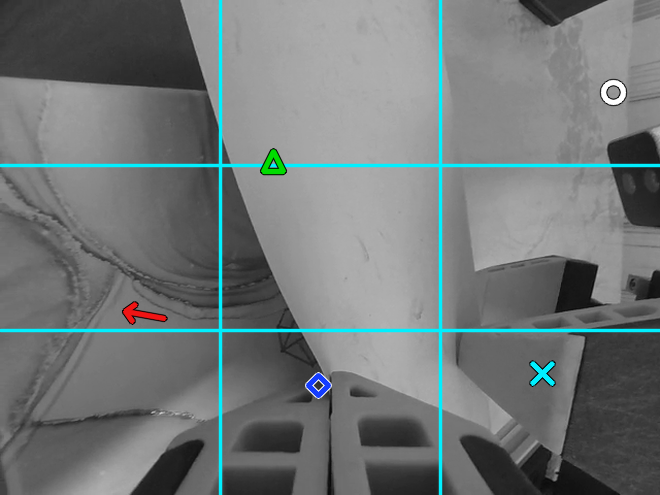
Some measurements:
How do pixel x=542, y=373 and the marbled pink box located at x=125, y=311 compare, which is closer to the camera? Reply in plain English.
That would be the marbled pink box located at x=125, y=311.
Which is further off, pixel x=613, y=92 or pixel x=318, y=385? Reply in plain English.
Pixel x=613, y=92, I'd say.
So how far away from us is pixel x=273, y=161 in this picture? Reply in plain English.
Around 100 mm.
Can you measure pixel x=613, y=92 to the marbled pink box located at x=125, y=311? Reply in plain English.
My estimate is 582 mm.
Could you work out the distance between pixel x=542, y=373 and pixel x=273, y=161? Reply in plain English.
Roughly 95 mm.
